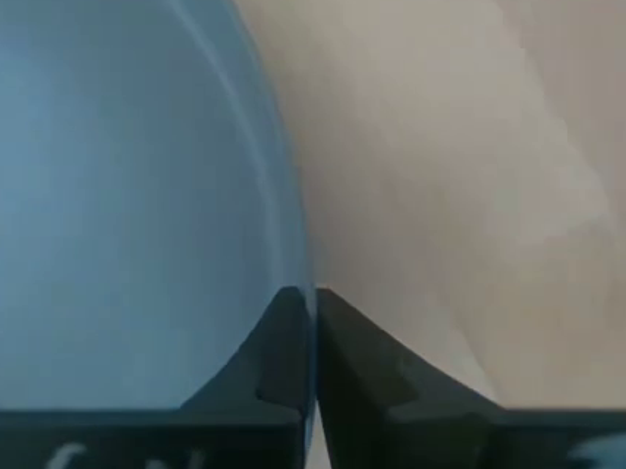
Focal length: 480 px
Q: The surface at column 126, row 364 is how far from the surface at column 112, row 299? Report lengths in mm. Return JSON.
A: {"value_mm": 22}
Q: For this image, determine the depth of the surface at column 142, row 264. Report lengths in mm. Return JSON.
A: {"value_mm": 148}
Q: From the camera's point of view, is the surface at column 453, row 59 more than 70 mm away? Return JSON.
A: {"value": true}
Q: Along the viewing direction, how far away is the surface at column 173, row 181? Report lengths in mm. Return JSON.
A: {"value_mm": 143}
Q: Camera distance of the surface at column 126, row 364? Report lengths in mm. Return JSON.
A: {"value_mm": 151}
